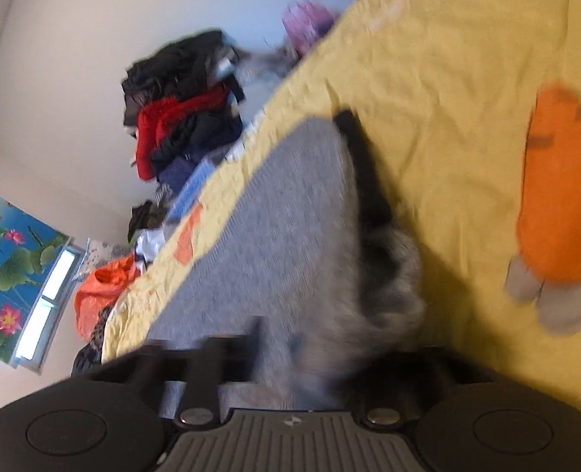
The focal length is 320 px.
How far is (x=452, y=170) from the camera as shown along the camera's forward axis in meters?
0.129

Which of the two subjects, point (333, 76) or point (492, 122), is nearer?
point (492, 122)

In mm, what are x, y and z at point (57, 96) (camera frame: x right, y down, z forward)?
(-1861, -1144, 1861)

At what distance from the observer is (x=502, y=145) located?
10.8cm

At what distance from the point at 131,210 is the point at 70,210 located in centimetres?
58.9

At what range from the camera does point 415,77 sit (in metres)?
0.186

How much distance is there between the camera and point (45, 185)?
7.414 ft

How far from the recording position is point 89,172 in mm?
2357

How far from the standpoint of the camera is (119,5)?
1.507 meters

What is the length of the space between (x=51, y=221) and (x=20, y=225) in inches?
12.23

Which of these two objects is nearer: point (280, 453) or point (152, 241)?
point (280, 453)

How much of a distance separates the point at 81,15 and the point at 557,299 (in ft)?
8.763

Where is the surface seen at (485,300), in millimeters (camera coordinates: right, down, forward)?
(66, 21, 90)

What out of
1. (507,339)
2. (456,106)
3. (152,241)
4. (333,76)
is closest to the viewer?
(507,339)

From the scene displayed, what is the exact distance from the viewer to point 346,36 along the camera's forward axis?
13.49 inches

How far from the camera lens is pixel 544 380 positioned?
0.061 m

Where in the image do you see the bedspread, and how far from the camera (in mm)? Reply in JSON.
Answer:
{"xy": [445, 91], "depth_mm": 155}

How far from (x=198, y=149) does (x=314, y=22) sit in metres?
0.968
